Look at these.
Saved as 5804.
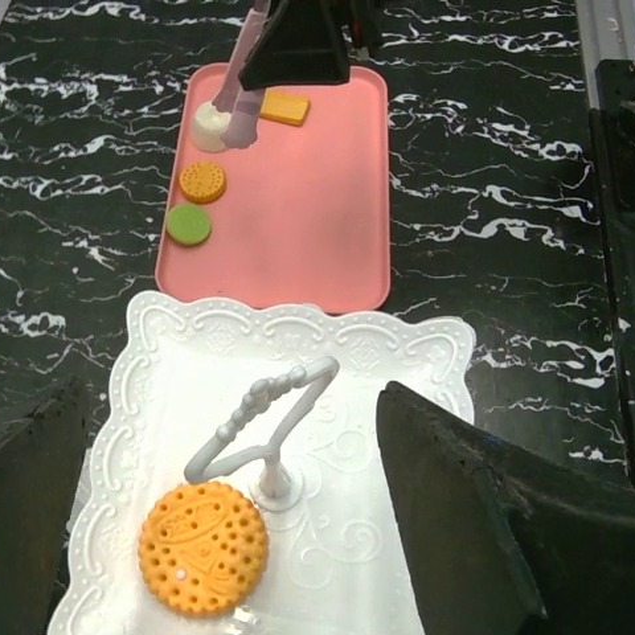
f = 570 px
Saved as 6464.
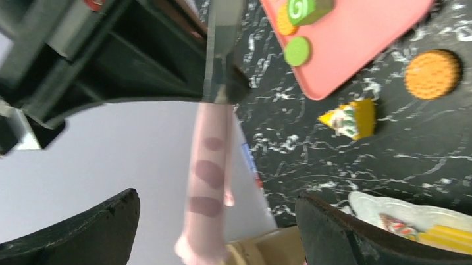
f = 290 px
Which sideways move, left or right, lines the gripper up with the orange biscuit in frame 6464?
right
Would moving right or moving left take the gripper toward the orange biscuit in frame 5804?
left
